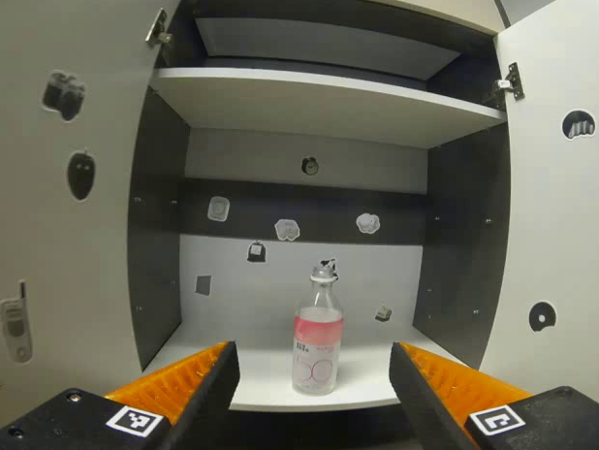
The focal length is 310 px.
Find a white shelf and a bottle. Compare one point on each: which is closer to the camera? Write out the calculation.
White shelf: at (317, 105), depth ≈ 41.6 cm
Bottle: at (317, 332), depth ≈ 33.0 cm
Comparison: 33.0 < 41.6
Closer: bottle
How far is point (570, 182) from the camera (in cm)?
25.0
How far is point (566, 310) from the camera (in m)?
0.230
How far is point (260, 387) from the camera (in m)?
0.342
